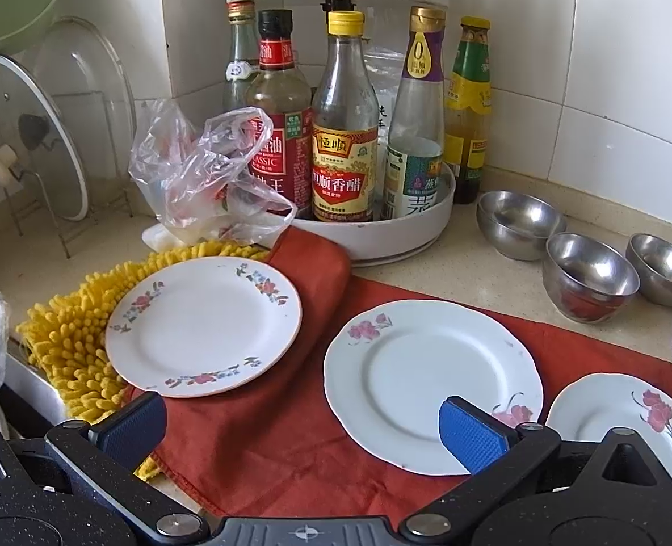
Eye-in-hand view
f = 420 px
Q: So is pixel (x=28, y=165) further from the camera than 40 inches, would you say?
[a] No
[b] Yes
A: [a]
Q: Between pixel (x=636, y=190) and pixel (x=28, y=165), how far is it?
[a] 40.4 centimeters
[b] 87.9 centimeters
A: [b]
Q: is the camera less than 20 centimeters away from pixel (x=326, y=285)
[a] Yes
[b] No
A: [b]
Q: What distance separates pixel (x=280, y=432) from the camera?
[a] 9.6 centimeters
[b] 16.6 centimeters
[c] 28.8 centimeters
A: [c]
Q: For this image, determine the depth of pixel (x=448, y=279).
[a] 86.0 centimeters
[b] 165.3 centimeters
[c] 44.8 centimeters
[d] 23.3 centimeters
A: [c]
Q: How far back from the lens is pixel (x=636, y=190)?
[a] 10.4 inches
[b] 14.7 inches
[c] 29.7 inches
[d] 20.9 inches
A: [d]
